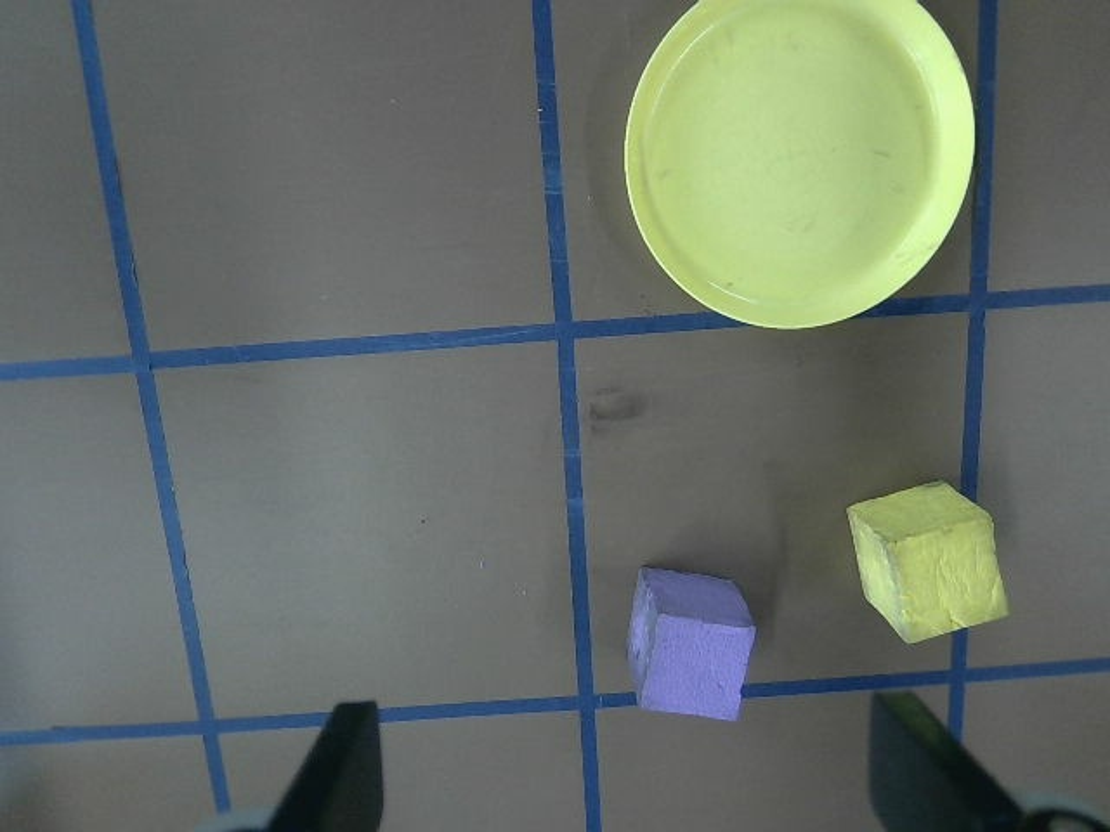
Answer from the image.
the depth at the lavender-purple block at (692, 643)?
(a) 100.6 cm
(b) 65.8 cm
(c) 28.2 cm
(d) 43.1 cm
(d) 43.1 cm
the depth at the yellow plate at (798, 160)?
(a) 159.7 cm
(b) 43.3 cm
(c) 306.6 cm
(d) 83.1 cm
(b) 43.3 cm
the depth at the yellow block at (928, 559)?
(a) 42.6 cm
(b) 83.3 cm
(a) 42.6 cm
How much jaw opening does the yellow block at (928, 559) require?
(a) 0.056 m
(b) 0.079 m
(b) 0.079 m
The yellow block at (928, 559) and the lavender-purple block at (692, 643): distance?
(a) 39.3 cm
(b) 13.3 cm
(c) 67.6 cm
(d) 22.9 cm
(b) 13.3 cm
